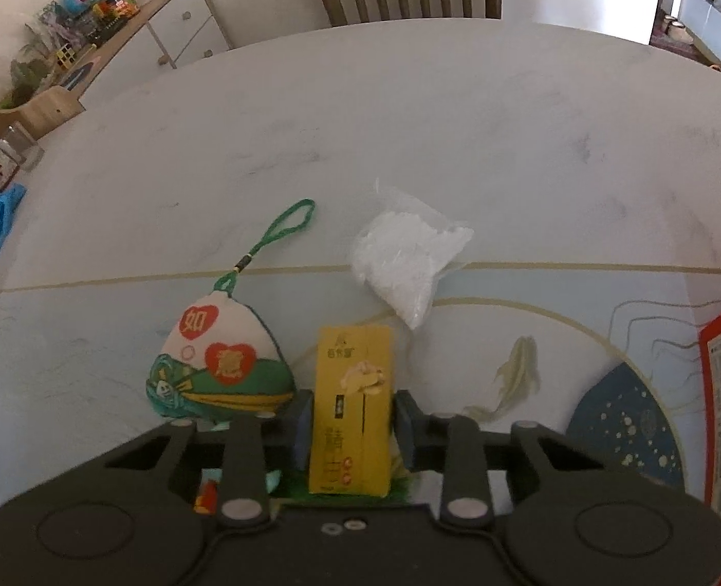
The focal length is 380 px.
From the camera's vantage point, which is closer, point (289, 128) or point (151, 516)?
point (151, 516)

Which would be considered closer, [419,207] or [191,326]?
[191,326]

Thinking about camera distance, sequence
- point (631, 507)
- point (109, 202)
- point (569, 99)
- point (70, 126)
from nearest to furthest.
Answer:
point (631, 507), point (569, 99), point (109, 202), point (70, 126)

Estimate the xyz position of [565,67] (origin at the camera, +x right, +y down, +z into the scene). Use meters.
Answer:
(0.178, -0.199, 0.256)

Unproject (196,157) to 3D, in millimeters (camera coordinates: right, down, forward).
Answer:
(-138, -116, 289)

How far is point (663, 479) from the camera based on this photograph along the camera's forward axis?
12.6cm

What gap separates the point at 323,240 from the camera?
0.222 meters

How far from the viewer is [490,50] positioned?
28.0 centimetres

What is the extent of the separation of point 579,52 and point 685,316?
26.4 cm

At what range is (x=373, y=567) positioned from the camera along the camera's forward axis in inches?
1.70

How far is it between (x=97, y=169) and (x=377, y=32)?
33.1 centimetres

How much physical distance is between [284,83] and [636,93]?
1.040 feet

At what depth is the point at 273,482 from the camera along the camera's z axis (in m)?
0.129

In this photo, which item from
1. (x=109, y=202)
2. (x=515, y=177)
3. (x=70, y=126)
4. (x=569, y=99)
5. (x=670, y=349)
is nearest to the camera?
(x=670, y=349)

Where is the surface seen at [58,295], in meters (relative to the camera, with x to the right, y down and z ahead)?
(-0.270, -0.001, 0.265)

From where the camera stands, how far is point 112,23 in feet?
1.867

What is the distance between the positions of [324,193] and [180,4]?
88.6 centimetres

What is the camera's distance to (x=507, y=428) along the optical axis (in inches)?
6.24

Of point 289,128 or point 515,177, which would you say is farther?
point 289,128

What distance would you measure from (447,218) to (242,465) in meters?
0.178

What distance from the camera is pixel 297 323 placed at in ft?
0.666

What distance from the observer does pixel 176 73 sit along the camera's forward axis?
0.386 m

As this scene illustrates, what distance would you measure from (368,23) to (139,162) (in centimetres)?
27.4
